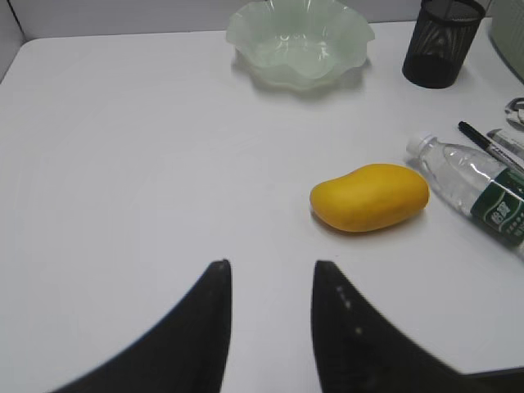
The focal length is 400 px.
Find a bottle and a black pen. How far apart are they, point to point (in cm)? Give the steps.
Bottle: at (473, 182), depth ≈ 41.2 cm
Black pen: at (479, 139), depth ≈ 50.6 cm
Offset across the image ≈ 7.7 cm
Depth offset = 50.6 - 41.2 = 9.4 cm
Total distance = √(offset across the image² + depth offset²) = √(7.7² + 9.4²) = 12.2 cm
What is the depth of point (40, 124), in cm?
52.3
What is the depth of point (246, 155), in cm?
49.2
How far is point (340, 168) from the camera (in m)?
0.48
